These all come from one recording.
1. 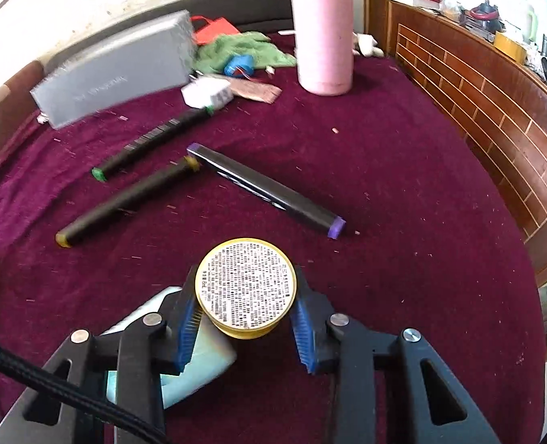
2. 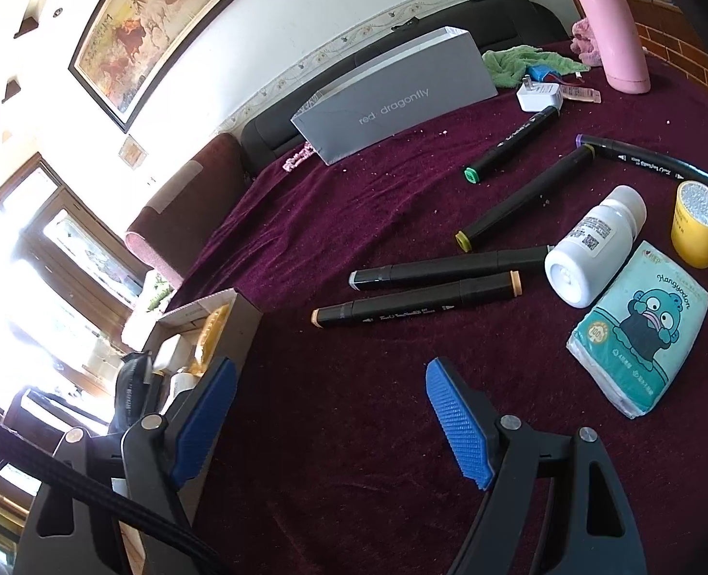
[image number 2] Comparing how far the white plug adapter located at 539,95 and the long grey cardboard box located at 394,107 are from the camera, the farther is the long grey cardboard box.
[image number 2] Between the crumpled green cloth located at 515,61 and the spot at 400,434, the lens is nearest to the spot at 400,434.
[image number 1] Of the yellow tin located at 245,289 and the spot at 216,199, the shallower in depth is the yellow tin located at 245,289.
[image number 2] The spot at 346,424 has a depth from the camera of 16.0 centimetres.
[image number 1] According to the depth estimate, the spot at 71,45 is 82.9 centimetres from the camera.
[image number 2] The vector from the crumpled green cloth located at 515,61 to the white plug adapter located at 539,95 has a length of 16.5 centimetres.
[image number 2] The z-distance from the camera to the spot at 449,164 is 26.6 centimetres.
